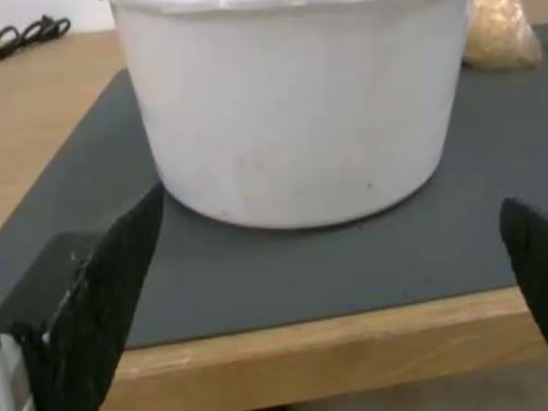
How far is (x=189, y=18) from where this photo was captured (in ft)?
0.589

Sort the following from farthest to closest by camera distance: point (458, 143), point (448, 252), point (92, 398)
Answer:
point (458, 143) → point (448, 252) → point (92, 398)

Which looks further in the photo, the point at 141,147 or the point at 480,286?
the point at 141,147

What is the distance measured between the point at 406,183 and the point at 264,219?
78 mm

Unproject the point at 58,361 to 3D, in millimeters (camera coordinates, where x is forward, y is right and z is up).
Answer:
(80, -39, -21)

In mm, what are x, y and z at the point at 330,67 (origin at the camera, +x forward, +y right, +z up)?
(182, 24, 43)

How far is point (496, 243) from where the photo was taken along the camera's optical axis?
0.209 meters

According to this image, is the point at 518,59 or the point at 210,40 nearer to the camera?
the point at 210,40

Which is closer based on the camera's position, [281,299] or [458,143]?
[281,299]

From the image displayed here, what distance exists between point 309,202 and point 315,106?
4.0 centimetres

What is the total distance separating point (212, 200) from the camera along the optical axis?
228 millimetres

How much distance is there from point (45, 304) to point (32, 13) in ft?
2.553

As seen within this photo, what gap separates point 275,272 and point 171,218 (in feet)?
0.243

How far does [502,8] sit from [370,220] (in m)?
0.257

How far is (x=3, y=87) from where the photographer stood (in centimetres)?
50.8

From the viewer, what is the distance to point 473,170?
264 millimetres

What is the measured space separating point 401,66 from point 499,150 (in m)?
0.127

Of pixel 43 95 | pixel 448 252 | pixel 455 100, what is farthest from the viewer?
pixel 43 95

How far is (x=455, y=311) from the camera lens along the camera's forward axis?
184 mm

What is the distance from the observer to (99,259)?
95mm

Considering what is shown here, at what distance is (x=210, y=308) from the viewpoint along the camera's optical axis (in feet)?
0.642

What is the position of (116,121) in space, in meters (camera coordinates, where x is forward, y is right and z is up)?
(0.378, -0.133, 0.053)

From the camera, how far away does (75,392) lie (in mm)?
85
